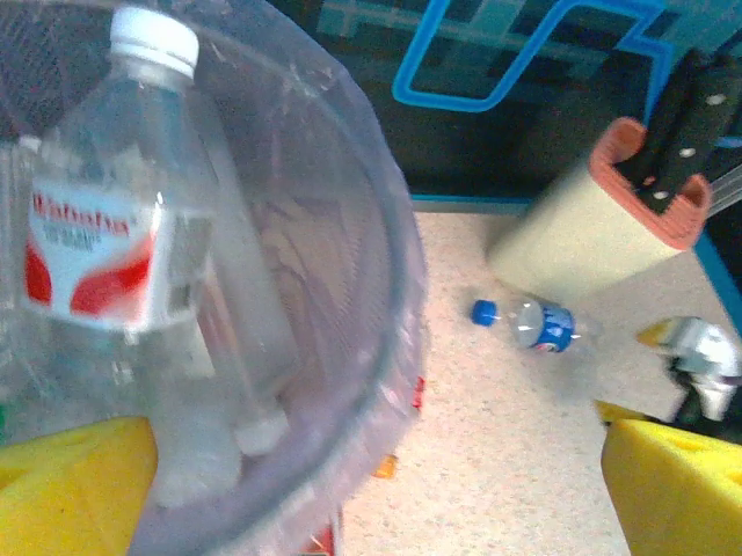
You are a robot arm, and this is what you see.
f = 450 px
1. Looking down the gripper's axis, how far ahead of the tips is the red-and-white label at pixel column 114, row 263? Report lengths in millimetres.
82
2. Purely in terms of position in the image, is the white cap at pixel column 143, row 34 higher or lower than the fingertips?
higher
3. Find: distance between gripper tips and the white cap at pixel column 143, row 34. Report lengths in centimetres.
16.8
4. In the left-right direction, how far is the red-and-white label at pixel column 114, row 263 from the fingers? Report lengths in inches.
left 3.9
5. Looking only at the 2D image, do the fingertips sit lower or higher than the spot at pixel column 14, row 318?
lower
